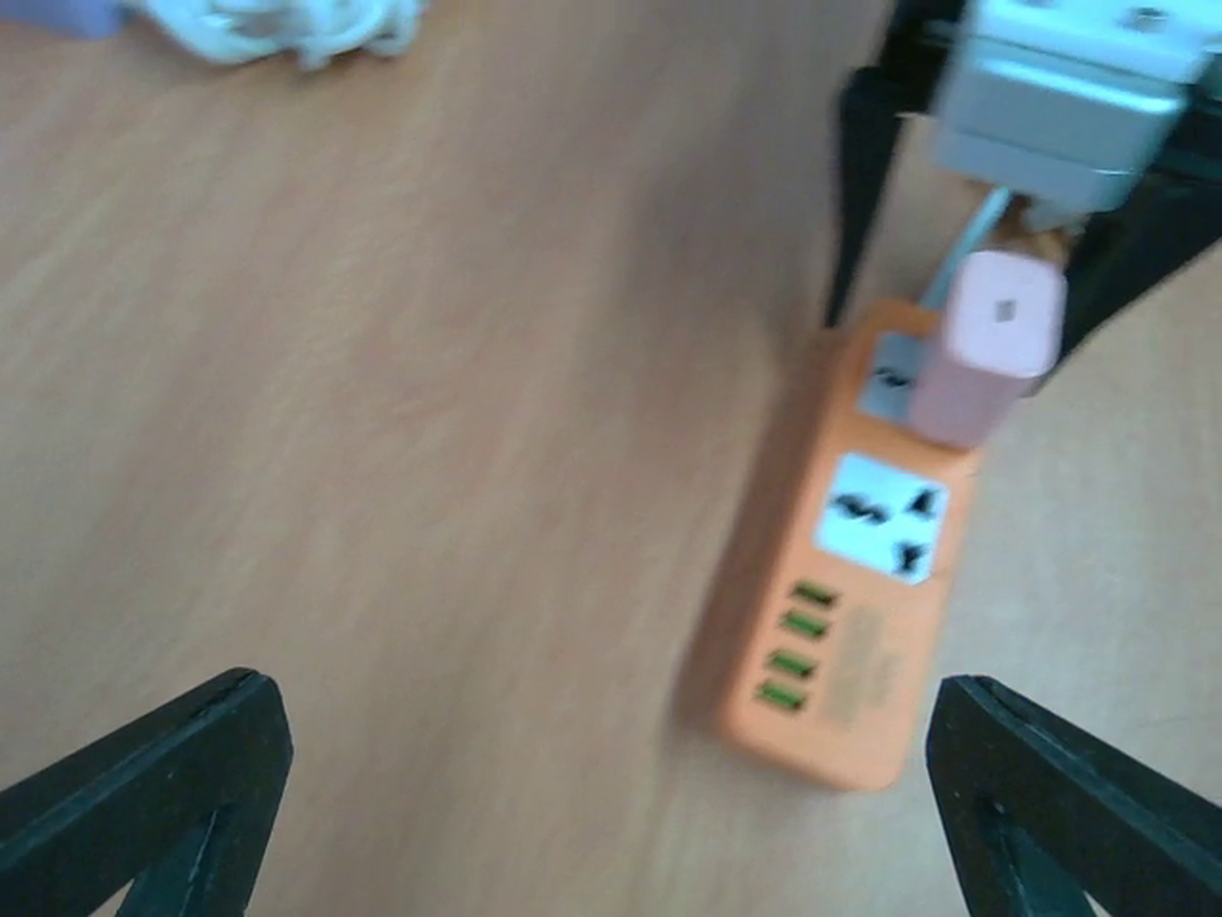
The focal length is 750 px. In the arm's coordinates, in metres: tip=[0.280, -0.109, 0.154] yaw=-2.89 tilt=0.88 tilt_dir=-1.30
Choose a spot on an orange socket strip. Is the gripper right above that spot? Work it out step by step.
Orange socket strip: pixel (833, 669)
Spot straight below the gripper: (618, 761)
Gap right in the picture: about 0.061 m
Gap up in the picture: about 0.025 m
Picture right, in the arm's axes = (cos(yaw), sin(yaw)) = (cos(-2.89), sin(-2.89)) = (-0.969, -0.249)
Picture up, in the arm's axes = (-sin(yaw), cos(yaw)) = (0.249, -0.969)
Move = gap right * picture right + gap up * picture up = 0.061 * (-0.969, -0.249) + 0.025 * (0.249, -0.969) = (-0.053, -0.039) m
Target = tip + move = (0.280, -0.109) + (-0.053, -0.039) = (0.227, -0.148) m
Length of the move = sqrt((-0.053)^2 + (-0.039)^2) = 0.066 m
Lined up (within 0.02 m)? 0.066 >= 0.02, so no
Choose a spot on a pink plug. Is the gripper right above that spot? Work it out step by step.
Pink plug: pixel (995, 344)
Spot straight below the gripper: (618, 761)
Gap right in the picture: about 0.102 m
Gap up in the picture: about 0.105 m
Picture right, in the arm's axes = (cos(yaw), sin(yaw)) = (cos(-2.89), sin(-2.89)) = (-0.969, -0.249)
Picture up, in the arm's axes = (-sin(yaw), cos(yaw)) = (0.249, -0.969)
Move = gap right * picture right + gap up * picture up = 0.102 * (-0.969, -0.249) + 0.105 * (0.249, -0.969) = (-0.073, -0.127) m
Target = tip + move = (0.280, -0.109) + (-0.073, -0.127) = (0.207, -0.236) m
Length of the move = sqrt((-0.073)^2 + (-0.127)^2) = 0.146 m
Lined up (within 0.02 m)? 0.146 >= 0.02, so no
